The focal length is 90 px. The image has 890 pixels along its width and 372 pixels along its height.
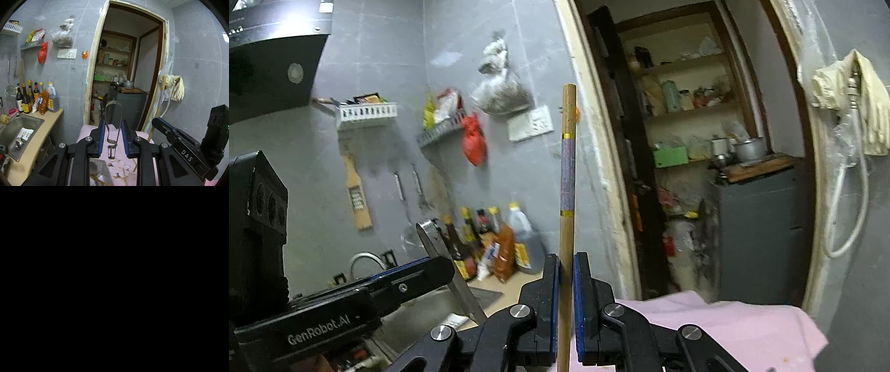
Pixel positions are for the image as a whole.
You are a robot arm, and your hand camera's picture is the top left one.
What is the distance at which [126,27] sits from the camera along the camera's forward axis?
1533 millimetres

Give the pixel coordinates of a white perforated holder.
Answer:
(25, 134)

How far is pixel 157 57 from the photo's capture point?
32.99 inches

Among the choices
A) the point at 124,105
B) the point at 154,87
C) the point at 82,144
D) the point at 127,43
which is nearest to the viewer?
the point at 82,144

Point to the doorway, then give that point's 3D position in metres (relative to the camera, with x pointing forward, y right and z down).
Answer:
[128,71], at (1.937, 0.362, -0.645)

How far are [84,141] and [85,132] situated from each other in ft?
1.637

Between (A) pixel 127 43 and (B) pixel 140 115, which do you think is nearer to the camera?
(B) pixel 140 115

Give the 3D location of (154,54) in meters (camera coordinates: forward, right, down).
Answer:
(1.155, 0.647, -0.722)

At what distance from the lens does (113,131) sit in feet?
1.891

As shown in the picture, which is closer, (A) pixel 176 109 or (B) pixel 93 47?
(B) pixel 93 47

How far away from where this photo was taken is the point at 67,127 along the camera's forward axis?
2.656 feet

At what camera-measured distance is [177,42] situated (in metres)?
0.619

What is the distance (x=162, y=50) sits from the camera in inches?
29.19

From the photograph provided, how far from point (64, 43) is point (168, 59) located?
993 mm

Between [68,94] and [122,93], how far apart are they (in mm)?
700

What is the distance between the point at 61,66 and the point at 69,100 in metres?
0.319

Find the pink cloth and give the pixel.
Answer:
(143, 136)

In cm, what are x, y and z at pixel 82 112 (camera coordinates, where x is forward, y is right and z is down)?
(79.4, -28.8, 12.2)

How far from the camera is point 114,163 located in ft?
1.149

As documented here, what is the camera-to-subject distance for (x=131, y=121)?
4.499 ft
